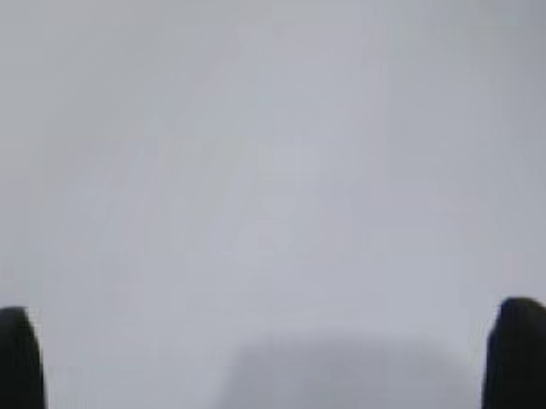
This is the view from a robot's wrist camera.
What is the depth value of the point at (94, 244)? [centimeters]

35.4

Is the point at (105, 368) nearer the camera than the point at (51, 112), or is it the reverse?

point at (105, 368)

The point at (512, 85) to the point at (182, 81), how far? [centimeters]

14.5

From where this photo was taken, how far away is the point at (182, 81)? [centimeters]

39.1

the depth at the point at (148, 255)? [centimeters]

35.0

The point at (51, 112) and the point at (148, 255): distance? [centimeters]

8.5

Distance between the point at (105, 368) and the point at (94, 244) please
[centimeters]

5.2

